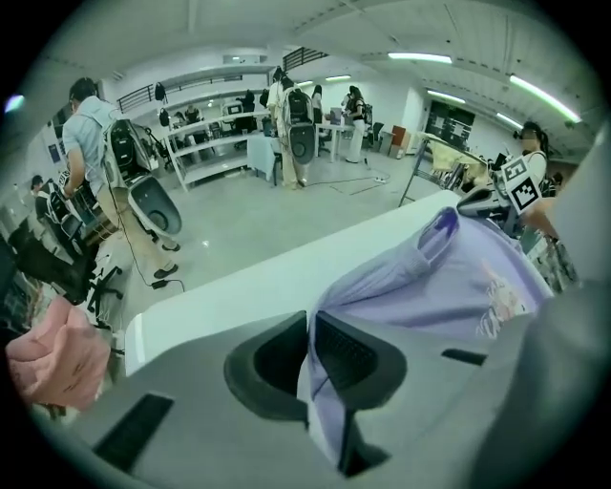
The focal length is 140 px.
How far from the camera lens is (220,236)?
4.221 ft

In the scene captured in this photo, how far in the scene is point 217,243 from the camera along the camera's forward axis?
4.030 feet

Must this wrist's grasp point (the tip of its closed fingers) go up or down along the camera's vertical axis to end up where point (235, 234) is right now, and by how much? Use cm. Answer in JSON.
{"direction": "up", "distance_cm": 12.9}

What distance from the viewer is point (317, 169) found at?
8.071 feet

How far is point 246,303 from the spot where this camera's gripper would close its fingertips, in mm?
70

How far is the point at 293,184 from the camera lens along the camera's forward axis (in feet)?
6.191

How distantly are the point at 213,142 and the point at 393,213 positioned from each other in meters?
2.755

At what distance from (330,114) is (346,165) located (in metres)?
1.224

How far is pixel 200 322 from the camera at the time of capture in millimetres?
109

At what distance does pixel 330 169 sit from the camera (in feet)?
8.200

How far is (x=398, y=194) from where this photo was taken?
79.10 inches

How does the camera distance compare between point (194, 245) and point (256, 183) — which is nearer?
point (194, 245)

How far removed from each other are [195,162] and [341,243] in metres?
3.942

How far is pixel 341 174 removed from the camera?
7.735ft

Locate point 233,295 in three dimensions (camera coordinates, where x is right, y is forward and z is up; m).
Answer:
(-0.076, 0.131, -0.054)

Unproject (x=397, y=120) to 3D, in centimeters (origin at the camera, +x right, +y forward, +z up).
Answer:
(275.3, 324.2, 376.2)

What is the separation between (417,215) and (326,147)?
3.801m

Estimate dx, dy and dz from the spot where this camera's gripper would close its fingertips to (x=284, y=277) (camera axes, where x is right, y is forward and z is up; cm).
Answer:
(-3.4, 3.9, 1.6)

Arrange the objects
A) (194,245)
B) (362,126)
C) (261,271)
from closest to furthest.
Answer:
(261,271) < (194,245) < (362,126)

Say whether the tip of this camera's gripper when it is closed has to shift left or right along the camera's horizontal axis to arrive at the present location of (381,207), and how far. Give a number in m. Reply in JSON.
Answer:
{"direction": "right", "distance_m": 0.922}

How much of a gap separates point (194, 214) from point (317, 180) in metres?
1.784

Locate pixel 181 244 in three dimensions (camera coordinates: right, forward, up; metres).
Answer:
(-1.291, 1.196, -0.018)

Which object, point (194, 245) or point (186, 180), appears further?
point (186, 180)

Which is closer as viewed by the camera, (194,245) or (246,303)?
(246,303)

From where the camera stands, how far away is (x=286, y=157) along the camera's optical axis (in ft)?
5.299

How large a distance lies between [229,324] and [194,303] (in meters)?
0.049

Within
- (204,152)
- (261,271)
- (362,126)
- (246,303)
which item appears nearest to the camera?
(246,303)
